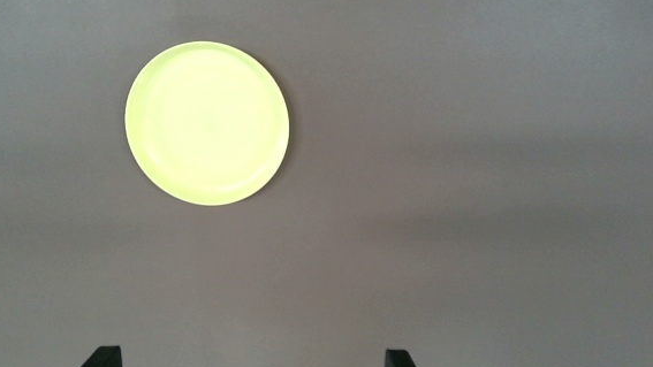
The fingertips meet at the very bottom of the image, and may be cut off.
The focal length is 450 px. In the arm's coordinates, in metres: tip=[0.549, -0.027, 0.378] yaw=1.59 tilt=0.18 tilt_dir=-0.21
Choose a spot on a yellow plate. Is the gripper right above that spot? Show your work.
Yellow plate: at (206, 109)
Where the gripper would land: (287, 156)
Offset right in the image ≈ -0.092 m
Offset up in the image ≈ 0.056 m
Image right, in the arm's axes = (cos(yaw), sin(yaw)) = (cos(1.59), sin(1.59)) = (-0.019, 1.000)
Image up, in the arm's axes = (-sin(yaw), cos(yaw)) = (-1.000, -0.019)
Move = offset right × image right + offset up × image up = -0.092 × (-0.019, 1.000) + 0.056 × (-1.000, -0.019) = (-0.054, -0.093) m
Goal = tip + move = (0.549, -0.027) + (-0.054, -0.093) = (0.495, -0.120) m
Distance to move = √((-0.054)² + (-0.093)²) = 0.108 m
Lined up (within 0.02 m)? 0.108 ≥ 0.02, so no
